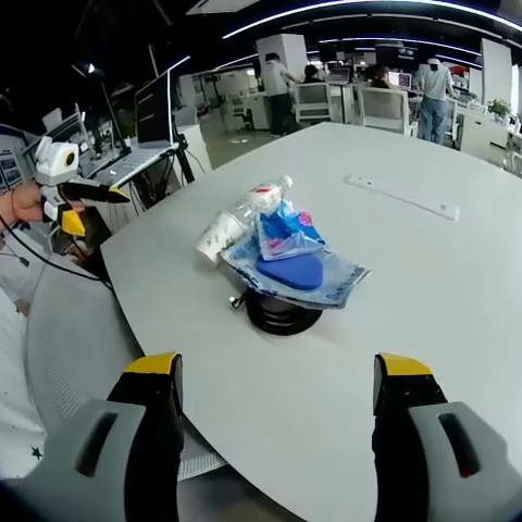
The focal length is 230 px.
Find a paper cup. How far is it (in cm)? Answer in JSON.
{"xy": [223, 233], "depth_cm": 37.8}
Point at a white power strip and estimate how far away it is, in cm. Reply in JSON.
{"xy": [446, 211], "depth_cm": 40.0}
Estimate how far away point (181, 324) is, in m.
0.32
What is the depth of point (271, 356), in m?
0.27
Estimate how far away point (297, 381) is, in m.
0.24
